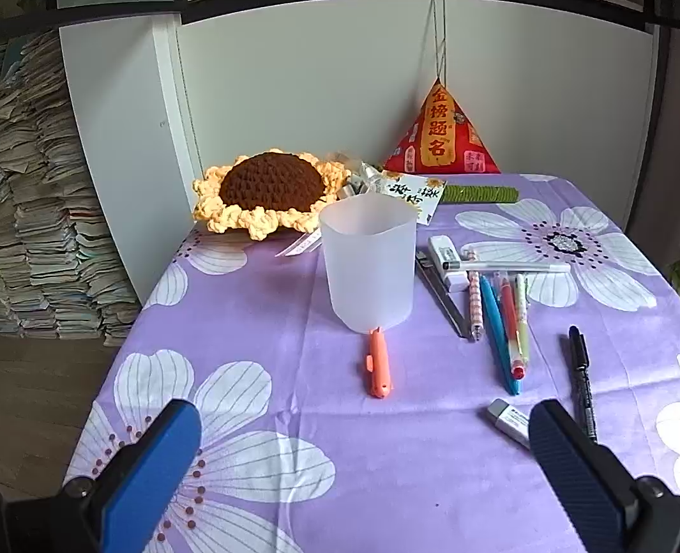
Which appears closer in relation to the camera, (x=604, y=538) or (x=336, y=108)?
(x=604, y=538)

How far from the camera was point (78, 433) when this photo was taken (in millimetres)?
841

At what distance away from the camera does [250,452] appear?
9.48 inches

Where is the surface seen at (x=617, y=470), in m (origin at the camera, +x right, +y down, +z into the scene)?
(0.062, 0.044, 0.063)

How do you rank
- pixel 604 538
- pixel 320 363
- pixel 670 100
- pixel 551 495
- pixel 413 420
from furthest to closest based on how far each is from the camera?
pixel 670 100, pixel 320 363, pixel 413 420, pixel 551 495, pixel 604 538

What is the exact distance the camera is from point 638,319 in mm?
296

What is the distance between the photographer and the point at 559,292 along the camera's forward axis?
0.342 metres

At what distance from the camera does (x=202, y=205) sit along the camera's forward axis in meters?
0.447

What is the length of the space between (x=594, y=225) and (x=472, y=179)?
200mm

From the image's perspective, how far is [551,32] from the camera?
0.599 metres

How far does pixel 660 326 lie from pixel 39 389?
1.498m

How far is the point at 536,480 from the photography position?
7.82 inches

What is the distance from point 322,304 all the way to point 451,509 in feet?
0.709

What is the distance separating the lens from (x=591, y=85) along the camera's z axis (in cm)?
65.4

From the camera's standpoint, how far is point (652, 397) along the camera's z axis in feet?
0.739

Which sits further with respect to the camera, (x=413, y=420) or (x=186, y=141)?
(x=186, y=141)

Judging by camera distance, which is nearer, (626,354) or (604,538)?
(604,538)

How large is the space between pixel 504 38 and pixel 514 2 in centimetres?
8.8

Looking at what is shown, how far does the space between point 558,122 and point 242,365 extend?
0.801 metres

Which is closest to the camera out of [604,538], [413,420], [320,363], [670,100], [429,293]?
[604,538]

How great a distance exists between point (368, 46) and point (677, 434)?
0.748 meters

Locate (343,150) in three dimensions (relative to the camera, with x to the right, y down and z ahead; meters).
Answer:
(0.005, -0.259, 0.776)

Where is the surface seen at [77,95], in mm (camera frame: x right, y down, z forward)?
(-555, -380, 619)
